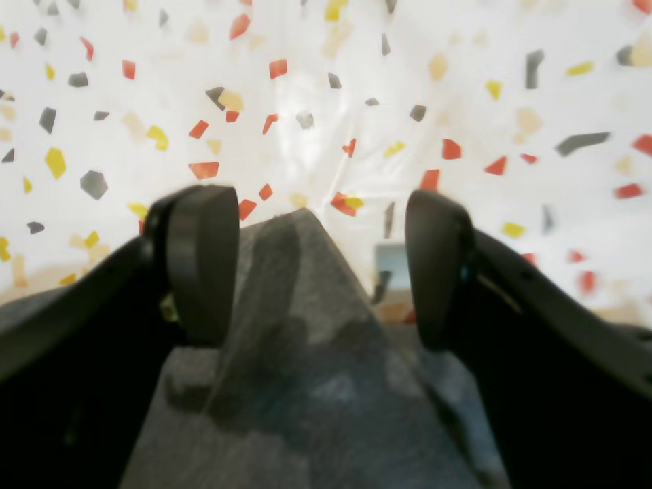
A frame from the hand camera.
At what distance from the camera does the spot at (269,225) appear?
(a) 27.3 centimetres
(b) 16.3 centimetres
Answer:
(b) 16.3 centimetres
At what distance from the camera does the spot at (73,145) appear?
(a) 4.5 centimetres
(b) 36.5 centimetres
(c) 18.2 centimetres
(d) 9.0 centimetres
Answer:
(c) 18.2 centimetres
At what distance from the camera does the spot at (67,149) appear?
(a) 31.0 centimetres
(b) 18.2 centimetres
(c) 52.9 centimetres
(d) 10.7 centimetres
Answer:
(b) 18.2 centimetres
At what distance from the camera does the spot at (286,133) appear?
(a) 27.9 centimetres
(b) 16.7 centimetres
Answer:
(b) 16.7 centimetres
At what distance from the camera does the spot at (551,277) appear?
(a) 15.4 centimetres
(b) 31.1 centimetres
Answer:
(a) 15.4 centimetres
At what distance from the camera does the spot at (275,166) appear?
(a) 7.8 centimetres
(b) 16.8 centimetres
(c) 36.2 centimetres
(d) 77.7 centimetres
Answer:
(b) 16.8 centimetres
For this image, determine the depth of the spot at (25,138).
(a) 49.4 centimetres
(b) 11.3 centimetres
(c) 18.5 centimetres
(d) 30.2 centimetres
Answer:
(c) 18.5 centimetres
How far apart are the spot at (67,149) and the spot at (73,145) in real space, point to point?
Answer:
0.4 centimetres
